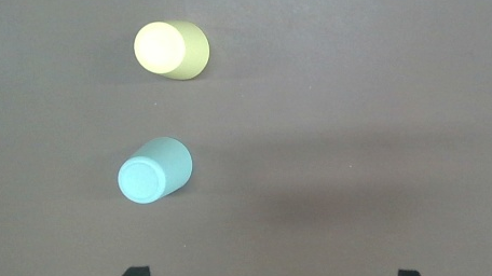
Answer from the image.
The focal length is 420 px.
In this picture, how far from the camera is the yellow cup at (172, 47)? 18.0 inches
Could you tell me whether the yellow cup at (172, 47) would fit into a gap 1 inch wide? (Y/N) N
